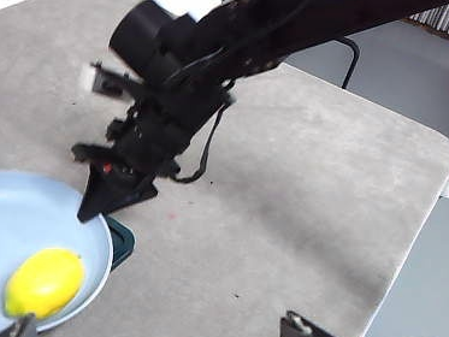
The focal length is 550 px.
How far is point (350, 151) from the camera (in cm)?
81.8
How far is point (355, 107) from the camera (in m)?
0.909
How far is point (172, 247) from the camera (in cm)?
63.3
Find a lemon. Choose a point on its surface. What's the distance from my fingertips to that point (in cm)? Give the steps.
Where the fingertips would meet: at (160, 331), depth ~ 13.3 cm
Lemon: at (40, 287), depth ~ 50.4 cm
Ahead = object depth - fingertip depth = 50.4 - 13.3 = 37.1 cm
Right of the fingertips ~ -11.1 cm
Down from the fingertips ~ 3.4 cm
Straight-line distance = sqrt(ahead**2 + right**2 + down**2) = sqrt(37.1**2 + (-11.1)**2 + 3.4**2) = 38.9 cm
